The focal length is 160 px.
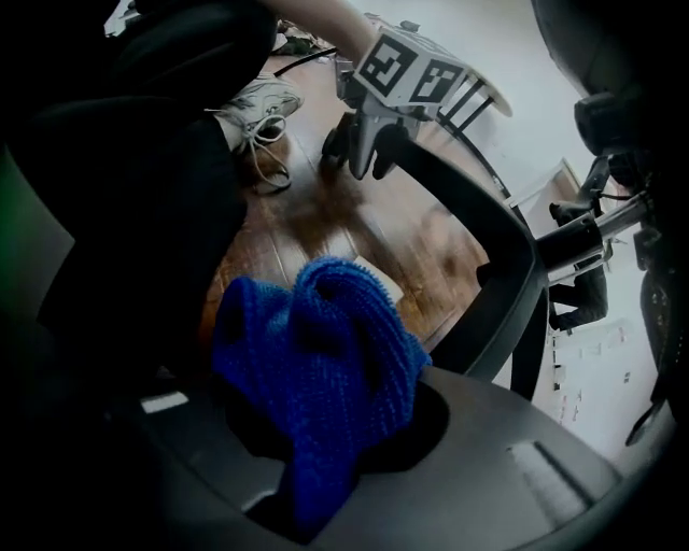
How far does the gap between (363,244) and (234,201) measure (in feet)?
0.567

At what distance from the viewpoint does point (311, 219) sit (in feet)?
0.698

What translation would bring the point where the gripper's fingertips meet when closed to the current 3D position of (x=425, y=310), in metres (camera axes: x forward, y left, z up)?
(0.130, -0.138, -0.011)

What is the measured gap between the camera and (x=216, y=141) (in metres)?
0.119

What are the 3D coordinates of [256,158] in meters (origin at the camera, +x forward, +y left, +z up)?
(0.212, 0.138, 0.179)

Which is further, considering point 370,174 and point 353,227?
point 370,174

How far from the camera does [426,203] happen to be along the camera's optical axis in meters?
0.354

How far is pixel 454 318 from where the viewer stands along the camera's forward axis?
260 millimetres

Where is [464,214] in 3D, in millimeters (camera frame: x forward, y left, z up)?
(171, -154, 70)

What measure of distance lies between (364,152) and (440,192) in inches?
4.36

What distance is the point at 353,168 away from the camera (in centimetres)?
20.9

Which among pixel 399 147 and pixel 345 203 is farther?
pixel 345 203

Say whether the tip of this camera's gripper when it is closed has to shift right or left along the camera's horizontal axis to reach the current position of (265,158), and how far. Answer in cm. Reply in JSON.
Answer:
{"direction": "left", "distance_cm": 11.8}

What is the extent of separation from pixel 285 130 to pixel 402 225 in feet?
1.019

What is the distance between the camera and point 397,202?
1.000ft

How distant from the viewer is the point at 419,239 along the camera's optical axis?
289 millimetres

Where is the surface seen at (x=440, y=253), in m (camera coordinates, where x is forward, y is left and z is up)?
(0.305, -0.202, 0.035)

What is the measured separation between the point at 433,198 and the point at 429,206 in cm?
5.5

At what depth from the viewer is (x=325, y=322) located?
0.077 metres

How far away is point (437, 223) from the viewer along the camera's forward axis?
342 millimetres

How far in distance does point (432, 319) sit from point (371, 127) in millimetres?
283

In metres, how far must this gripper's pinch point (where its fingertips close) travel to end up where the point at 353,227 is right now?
0.175

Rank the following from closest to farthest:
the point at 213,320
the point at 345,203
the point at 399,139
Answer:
the point at 213,320 < the point at 399,139 < the point at 345,203

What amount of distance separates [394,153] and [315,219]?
14.1 cm

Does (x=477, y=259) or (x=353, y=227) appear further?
(x=477, y=259)

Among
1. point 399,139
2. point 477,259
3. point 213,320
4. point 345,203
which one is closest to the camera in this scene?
point 213,320

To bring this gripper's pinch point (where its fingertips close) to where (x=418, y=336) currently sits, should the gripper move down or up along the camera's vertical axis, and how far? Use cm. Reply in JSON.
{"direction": "down", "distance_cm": 4.3}
